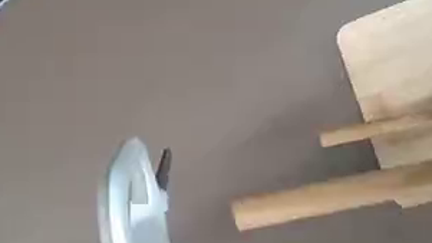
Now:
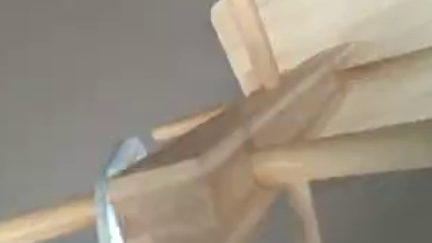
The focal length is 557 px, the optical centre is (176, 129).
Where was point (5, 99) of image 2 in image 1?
[101, 97]
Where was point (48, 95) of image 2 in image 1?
[148, 97]
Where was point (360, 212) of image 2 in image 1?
out of view
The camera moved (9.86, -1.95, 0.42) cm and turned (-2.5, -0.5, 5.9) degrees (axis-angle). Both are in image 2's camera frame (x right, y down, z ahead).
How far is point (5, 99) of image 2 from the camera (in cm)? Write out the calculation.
Match in image 1: (101, 97)
Lens distortion: small
Without the rotation = (101, 97) rotated by (2.5, 0.5, -5.9) degrees = (102, 80)
Parallax in x = 102 - 5 = 97 px
Pixels from centre = 102 - 176 = -74 px
Depth = (focal length * move right - pixels from centre * move ahead) / parallax = (557 * 9.86 - (-74) * 0.42) / 97 = (5492.02 - (-31.08)) / 97 = 5523.1 / 97 = 56.9 cm
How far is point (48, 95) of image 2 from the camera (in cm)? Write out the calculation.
Match in image 1: (148, 97)
Lens distortion: small
Without the rotation = (148, 97) rotated by (2.5, 0.5, -5.9) degrees = (148, 75)
Parallax in x = 148 - 48 = 100 px
Pixels from centre = 148 - 176 = -28 px
Depth = (focal length * move right - pixels from centre * move ahead) / parallax = (557 * 9.86 - (-28) * 0.42) / 100 = (5492.02 - (-11.76)) / 100 = 5503.78 / 100 = 55.0 cm
